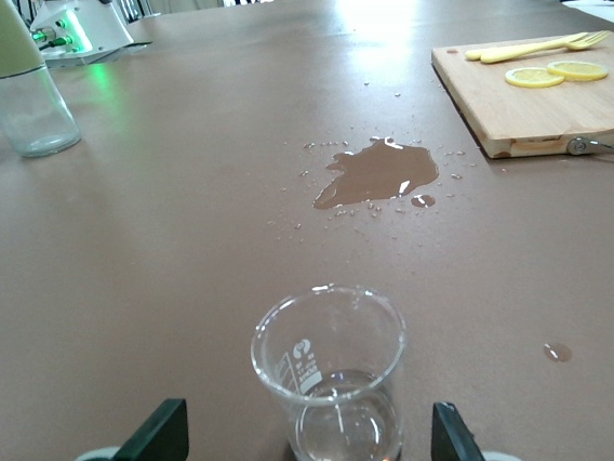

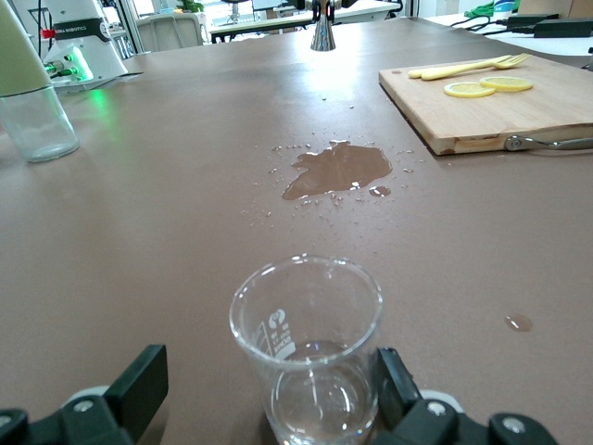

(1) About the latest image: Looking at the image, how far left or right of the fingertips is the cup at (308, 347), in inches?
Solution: right: 0.6 in
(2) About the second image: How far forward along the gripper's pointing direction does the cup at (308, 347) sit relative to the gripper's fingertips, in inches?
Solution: 0.5 in
